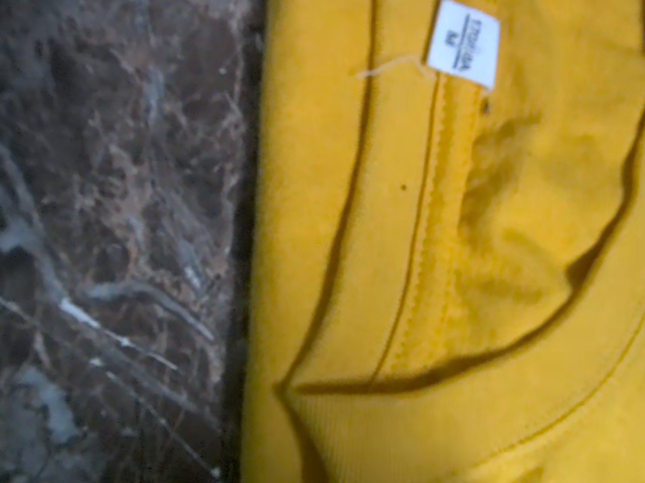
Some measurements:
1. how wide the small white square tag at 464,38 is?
1.5cm
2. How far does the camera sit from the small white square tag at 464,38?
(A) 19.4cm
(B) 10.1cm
(B) 10.1cm
